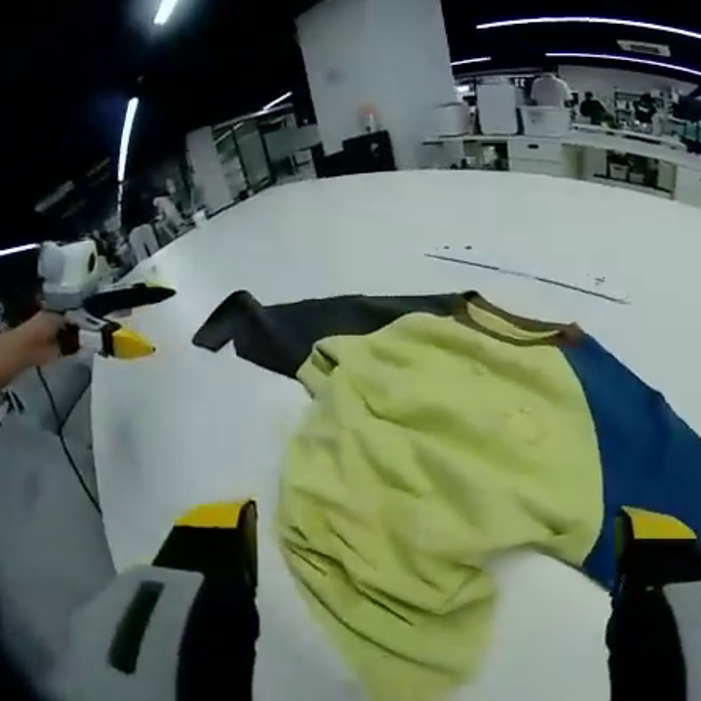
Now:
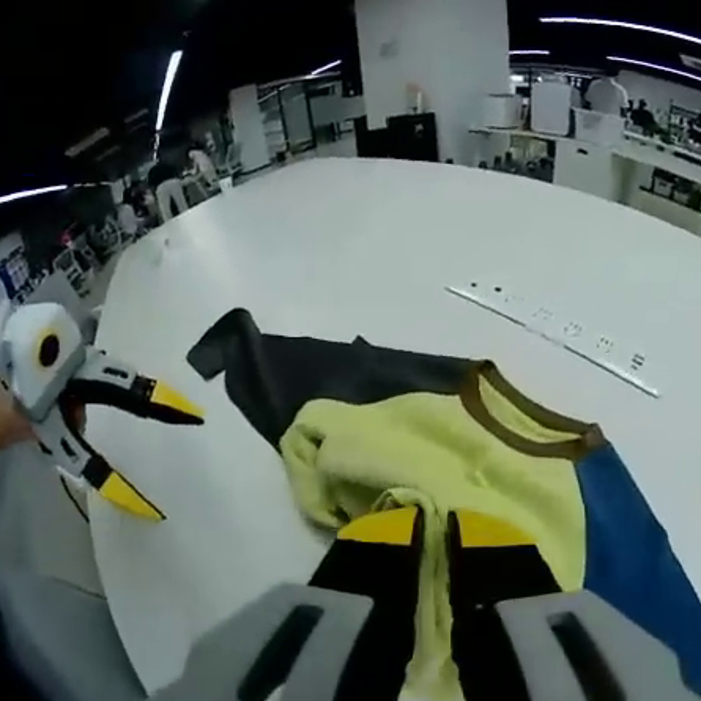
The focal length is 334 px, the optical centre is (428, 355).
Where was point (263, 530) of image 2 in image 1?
[286, 451]
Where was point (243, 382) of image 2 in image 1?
[252, 341]
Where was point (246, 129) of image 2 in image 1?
[206, 172]
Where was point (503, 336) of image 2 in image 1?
[480, 278]
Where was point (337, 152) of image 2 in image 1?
[300, 179]
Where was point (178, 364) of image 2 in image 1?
[185, 349]
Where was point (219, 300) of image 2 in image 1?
[216, 296]
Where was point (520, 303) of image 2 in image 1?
[491, 254]
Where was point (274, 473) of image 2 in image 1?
[292, 403]
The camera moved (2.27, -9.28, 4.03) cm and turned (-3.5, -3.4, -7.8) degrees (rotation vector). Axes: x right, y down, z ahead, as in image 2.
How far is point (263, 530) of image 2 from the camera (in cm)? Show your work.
Match in image 1: (286, 451)
Lens distortion: too large to triangulate
Depth by eye ≈ 21.8 cm
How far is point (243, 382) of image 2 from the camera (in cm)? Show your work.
Match in image 1: (252, 341)
Lens distortion: too large to triangulate
Depth by eye ≈ 33.2 cm
